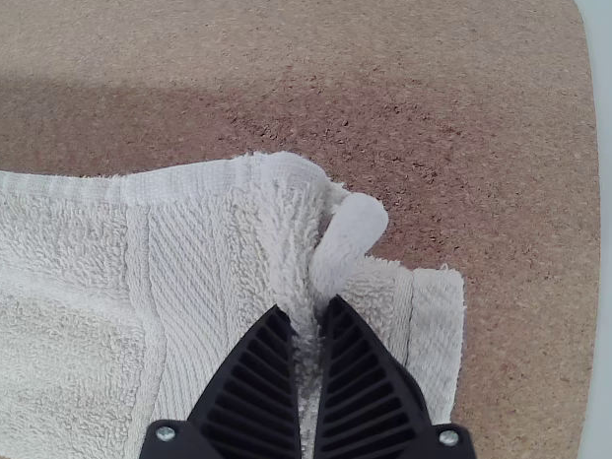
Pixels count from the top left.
I want to know how far the towel @ 186,260 is from the camera. About 16.4 cm.
What's the depth to the spot at 275,333? It's roughly 13.7 cm from the lens.
Estimate how far from the lens the spot at 465,256 is. Estimated at 16.3 cm.
Say which is nearer to the lens: the spot at 573,313 or the spot at 288,56. I'd say the spot at 573,313.
Taking depth into account, what's the distance between the towel @ 186,260 and the spot at 573,313? Best guess: 12.4 cm.
The spot at 601,109 to the spot at 288,56, how far? ~12.1 cm
